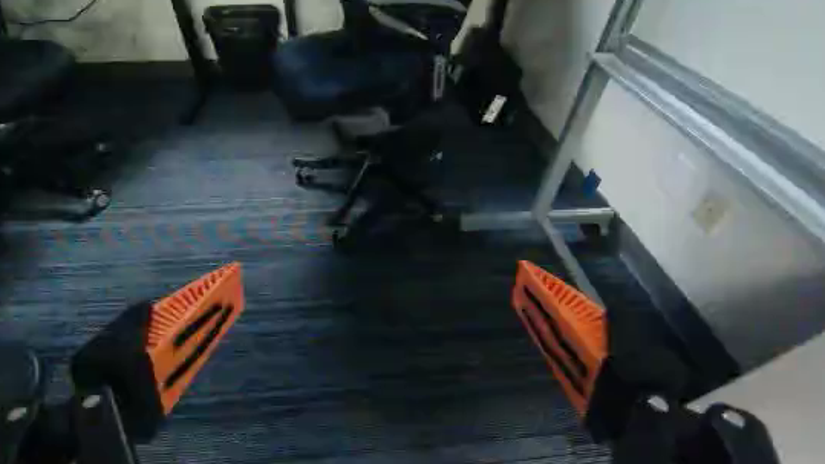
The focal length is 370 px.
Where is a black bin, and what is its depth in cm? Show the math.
Position in the image: (242, 32)
Edge pixels: (241, 5), (241, 89)
Apparent size = 89 - 5 = 84 px
Actual size ≈ 43.2 cm
Depth = focal length × actual size / apparent size = 370 × 43.2 / 84 = 190.3 cm
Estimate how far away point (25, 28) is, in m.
1.977
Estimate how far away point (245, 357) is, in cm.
97.5
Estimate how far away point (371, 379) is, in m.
0.940
